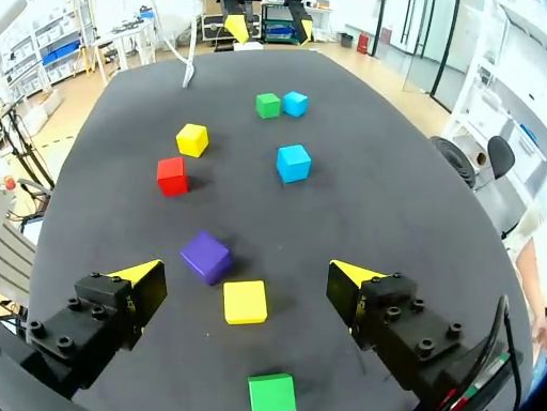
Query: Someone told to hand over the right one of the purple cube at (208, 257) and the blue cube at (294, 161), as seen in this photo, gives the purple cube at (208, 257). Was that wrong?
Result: yes
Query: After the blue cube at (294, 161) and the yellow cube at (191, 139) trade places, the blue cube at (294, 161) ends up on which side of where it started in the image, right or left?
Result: left
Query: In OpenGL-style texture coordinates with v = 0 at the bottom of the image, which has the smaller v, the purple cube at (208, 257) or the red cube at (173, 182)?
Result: the purple cube
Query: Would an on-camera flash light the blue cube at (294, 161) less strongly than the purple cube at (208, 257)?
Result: yes
